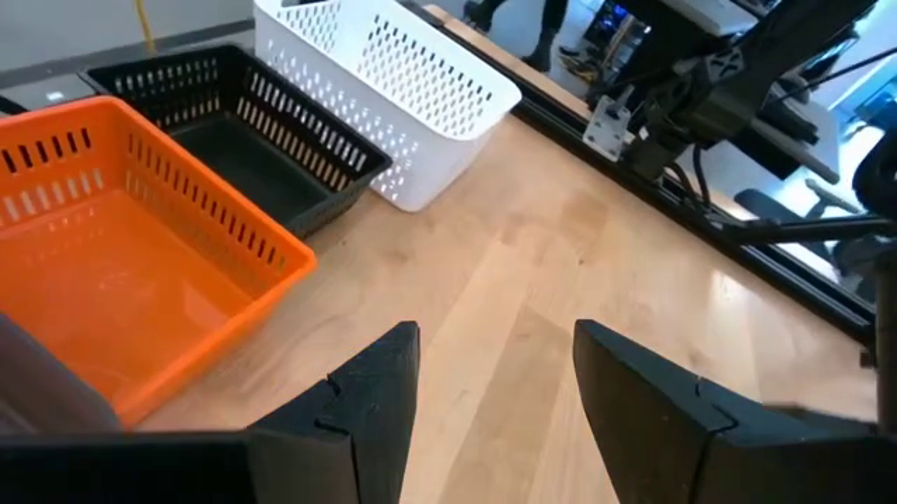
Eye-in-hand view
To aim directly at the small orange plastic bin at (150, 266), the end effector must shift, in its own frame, down.
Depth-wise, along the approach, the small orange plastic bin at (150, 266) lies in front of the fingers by 0.139 meters.
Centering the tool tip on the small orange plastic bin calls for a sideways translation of 0.180 meters to the left.
